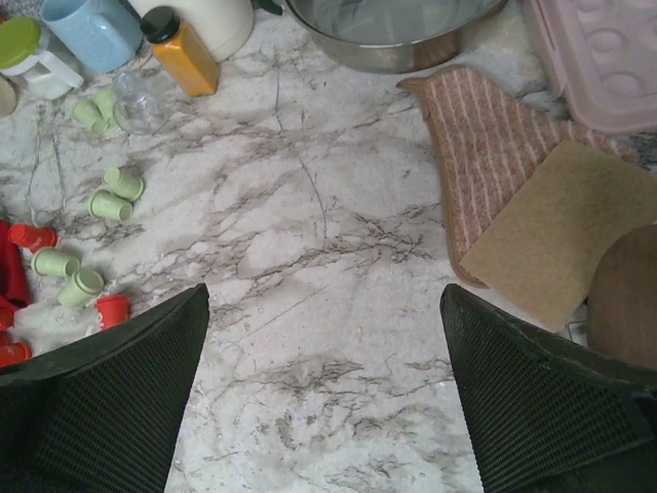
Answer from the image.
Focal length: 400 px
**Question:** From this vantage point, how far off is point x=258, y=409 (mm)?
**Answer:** about 385 millimetres

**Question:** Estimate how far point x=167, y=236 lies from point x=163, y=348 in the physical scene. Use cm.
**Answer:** about 39.6 centimetres

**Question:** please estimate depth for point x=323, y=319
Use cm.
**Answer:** about 39.8 centimetres

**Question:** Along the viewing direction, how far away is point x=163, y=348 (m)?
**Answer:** about 0.108 metres

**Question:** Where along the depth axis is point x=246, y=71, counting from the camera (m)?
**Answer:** about 0.527 metres

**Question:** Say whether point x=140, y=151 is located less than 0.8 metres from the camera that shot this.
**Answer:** yes

